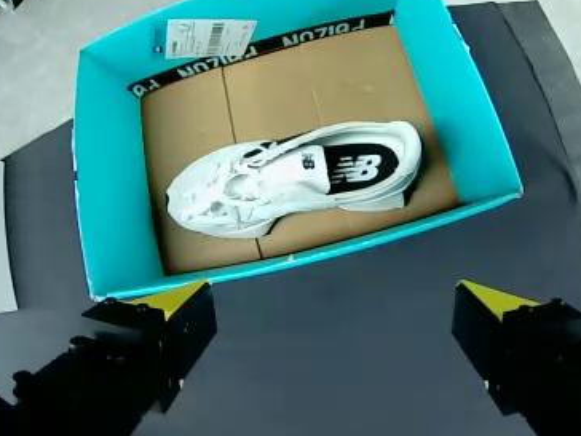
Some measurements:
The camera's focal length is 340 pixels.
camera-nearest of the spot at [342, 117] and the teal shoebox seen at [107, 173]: the teal shoebox seen at [107, 173]
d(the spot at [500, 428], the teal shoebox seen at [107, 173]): 619 mm
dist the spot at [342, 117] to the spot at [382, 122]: 51 mm
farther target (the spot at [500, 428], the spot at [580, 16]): the spot at [580, 16]
